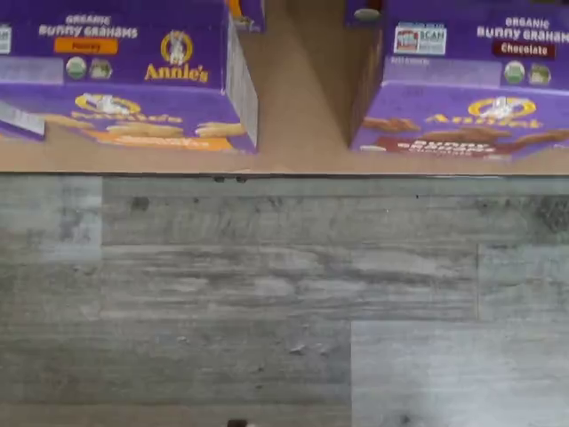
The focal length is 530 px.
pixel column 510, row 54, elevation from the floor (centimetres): 27.2
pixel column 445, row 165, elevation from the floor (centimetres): 6.9
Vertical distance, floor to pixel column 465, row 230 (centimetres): 0.0
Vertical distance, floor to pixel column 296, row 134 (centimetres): 7.0
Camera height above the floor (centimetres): 53.4
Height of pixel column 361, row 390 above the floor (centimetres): 0.0
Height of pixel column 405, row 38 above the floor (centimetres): 27.1
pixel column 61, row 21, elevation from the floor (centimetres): 27.0
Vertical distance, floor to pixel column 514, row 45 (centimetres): 27.2
